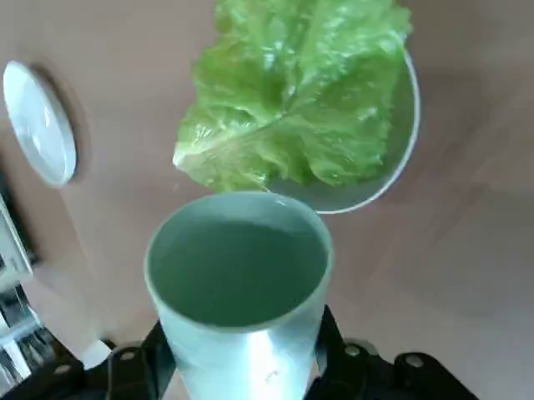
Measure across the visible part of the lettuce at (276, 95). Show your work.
Physical span ≈ 10.4 cm
Endpoints: (197, 95), (391, 95)
Span in the image = 391 − 197 = 194 px
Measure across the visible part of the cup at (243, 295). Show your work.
Physical span ≈ 5.7 cm
Endpoints: (151, 295), (325, 295)
Span in the image = 325 − 151 = 174 px
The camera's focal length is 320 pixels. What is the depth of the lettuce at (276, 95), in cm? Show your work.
Distance from the camera = focal length × physical span / span in the image = 320 × 10.4 / 194 = 17.2 cm
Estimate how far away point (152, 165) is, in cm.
36.9
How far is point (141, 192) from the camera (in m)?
0.40
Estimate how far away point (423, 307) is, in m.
0.23
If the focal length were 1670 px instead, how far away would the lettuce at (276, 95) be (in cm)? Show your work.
Distance from the camera = focal length × physical span / span in the image = 1670 × 10.4 / 194 = 89.5 cm
